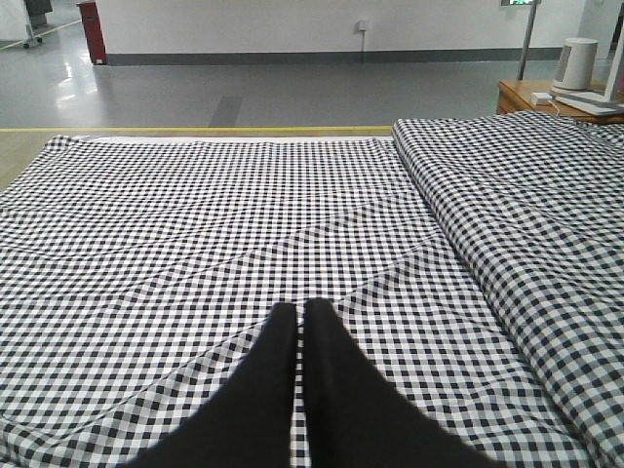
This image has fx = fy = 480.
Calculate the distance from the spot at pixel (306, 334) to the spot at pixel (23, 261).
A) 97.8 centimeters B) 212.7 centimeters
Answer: A) 97.8 centimeters
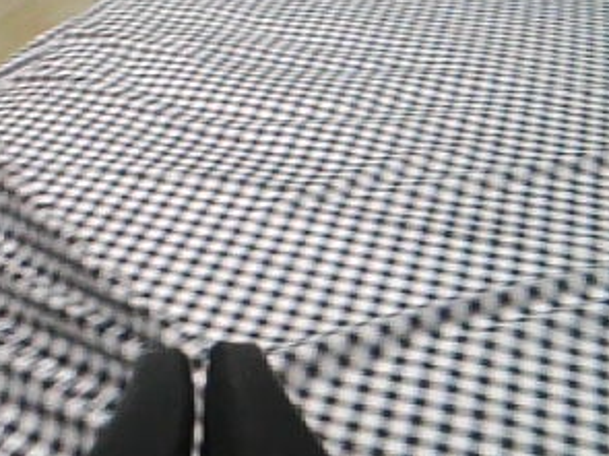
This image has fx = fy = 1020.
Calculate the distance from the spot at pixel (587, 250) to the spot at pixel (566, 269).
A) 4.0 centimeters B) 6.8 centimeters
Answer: A) 4.0 centimeters
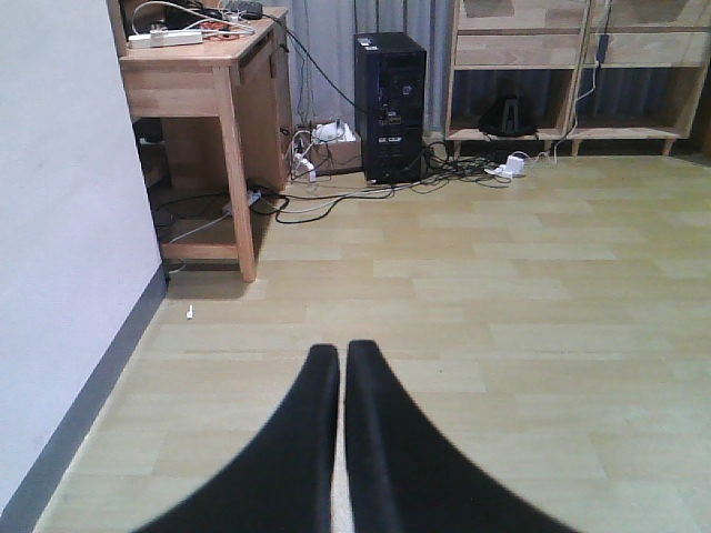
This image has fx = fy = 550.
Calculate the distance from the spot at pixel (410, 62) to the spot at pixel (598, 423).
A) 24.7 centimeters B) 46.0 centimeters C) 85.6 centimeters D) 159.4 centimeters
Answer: D) 159.4 centimeters
